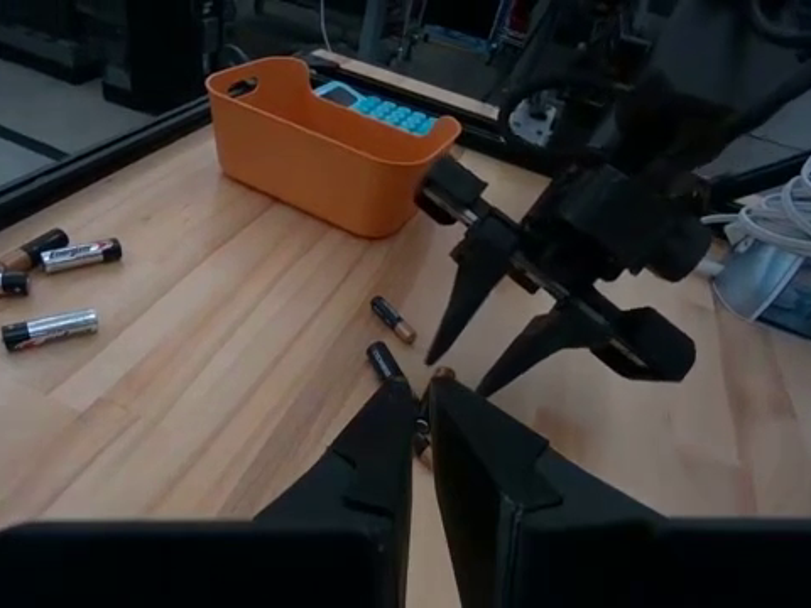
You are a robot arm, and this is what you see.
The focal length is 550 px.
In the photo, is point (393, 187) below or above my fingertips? above
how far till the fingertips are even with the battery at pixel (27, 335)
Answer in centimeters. 18.6cm
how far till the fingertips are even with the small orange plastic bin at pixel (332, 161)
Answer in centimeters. 34.2cm
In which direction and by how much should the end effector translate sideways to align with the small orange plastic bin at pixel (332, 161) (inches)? left: 1.4in
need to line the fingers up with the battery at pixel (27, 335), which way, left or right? left
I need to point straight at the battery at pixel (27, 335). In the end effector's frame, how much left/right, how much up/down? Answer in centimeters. left: 20.0cm, down: 6.3cm
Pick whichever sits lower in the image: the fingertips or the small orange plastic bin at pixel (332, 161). the fingertips
